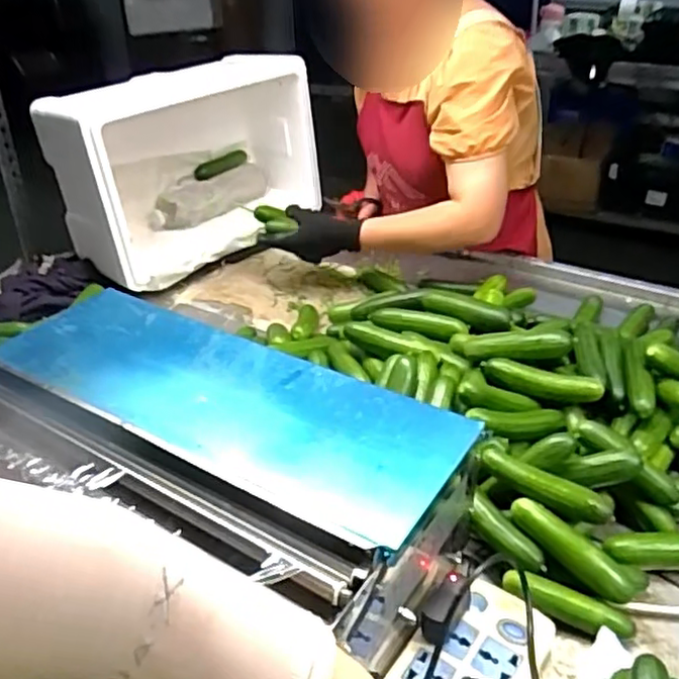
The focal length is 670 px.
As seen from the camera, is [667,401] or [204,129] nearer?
[667,401]

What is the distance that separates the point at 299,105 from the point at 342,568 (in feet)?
3.24

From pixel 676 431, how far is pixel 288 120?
2.931 ft

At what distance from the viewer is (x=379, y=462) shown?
0.56 m

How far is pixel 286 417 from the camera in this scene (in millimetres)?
615

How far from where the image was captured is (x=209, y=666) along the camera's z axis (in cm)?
31.2

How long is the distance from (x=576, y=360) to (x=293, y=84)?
2.374 feet

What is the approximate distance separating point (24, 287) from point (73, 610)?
963 millimetres

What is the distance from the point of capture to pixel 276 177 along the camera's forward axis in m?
1.42

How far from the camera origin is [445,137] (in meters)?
1.00

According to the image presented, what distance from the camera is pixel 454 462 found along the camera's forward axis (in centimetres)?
54.5

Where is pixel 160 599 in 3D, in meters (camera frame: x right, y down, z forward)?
(-0.083, 0.121, 0.309)

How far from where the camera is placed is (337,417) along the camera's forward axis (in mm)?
605

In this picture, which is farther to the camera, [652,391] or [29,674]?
[652,391]

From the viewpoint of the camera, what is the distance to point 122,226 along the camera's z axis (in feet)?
3.70

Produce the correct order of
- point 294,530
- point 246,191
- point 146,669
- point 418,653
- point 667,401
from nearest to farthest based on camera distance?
1. point 146,669
2. point 294,530
3. point 418,653
4. point 667,401
5. point 246,191

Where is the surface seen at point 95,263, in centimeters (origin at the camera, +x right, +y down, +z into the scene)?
(-44.2, -13.8, 120.7)

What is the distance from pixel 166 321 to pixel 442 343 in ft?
1.12

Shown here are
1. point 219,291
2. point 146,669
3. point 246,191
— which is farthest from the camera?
point 246,191

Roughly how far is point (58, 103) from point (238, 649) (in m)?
0.97

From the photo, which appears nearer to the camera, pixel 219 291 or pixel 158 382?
pixel 158 382

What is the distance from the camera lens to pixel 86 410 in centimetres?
60.7

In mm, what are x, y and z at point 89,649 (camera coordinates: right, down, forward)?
(-115, 142, 306)
